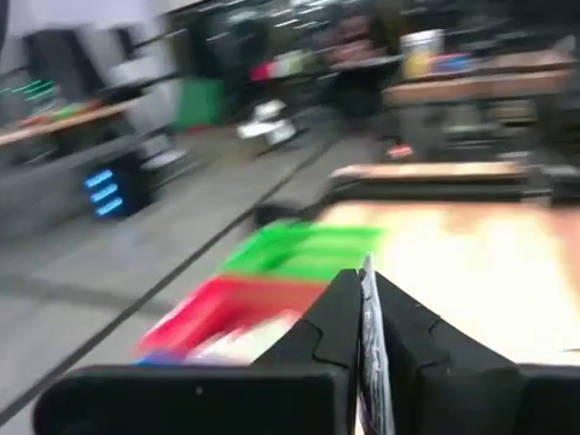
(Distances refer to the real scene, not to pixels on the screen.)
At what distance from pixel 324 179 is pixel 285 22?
2.142 meters

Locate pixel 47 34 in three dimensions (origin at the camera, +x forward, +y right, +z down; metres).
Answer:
(3.566, -2.087, -1.585)

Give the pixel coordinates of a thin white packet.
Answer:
[369, 364]

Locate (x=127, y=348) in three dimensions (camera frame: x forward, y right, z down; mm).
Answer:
(1830, -733, 596)

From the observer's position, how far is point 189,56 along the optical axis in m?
5.154

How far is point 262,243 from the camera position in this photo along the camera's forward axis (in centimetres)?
47.1

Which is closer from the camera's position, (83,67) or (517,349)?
(517,349)

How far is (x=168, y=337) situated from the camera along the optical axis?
338 millimetres

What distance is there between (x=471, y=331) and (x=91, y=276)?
269.0 centimetres

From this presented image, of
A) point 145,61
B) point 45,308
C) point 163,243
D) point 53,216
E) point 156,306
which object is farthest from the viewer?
point 145,61

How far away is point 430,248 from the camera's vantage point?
1.555 feet

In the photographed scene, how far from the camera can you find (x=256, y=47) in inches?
186.96

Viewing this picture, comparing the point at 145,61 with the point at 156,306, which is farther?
the point at 145,61

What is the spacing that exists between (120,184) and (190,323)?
3.387 meters

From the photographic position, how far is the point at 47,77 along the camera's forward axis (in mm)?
3600

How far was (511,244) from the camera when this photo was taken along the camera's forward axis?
17.57 inches

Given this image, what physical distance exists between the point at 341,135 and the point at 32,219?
3287 millimetres

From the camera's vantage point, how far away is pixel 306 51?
441.9 centimetres
